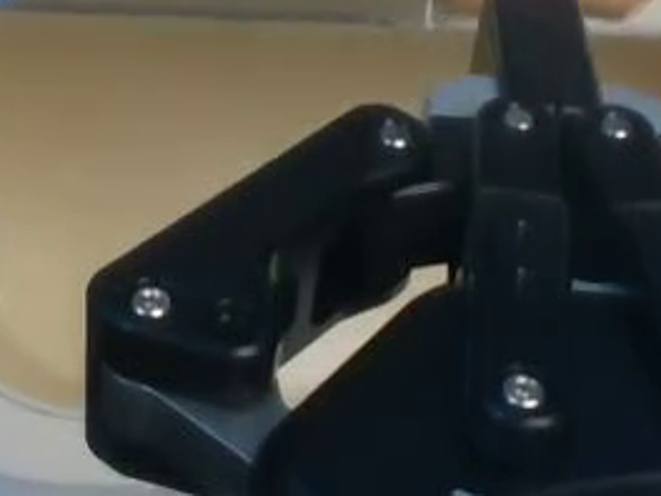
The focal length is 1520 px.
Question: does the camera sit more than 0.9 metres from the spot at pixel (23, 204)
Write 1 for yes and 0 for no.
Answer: 0

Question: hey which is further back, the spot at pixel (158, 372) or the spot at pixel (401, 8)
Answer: the spot at pixel (401, 8)

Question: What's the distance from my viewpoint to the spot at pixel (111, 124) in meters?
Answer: 0.561 metres

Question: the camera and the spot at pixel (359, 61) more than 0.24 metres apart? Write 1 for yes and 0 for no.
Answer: 1

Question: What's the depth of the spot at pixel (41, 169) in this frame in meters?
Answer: 0.559 metres

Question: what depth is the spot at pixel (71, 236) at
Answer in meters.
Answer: 0.558 metres

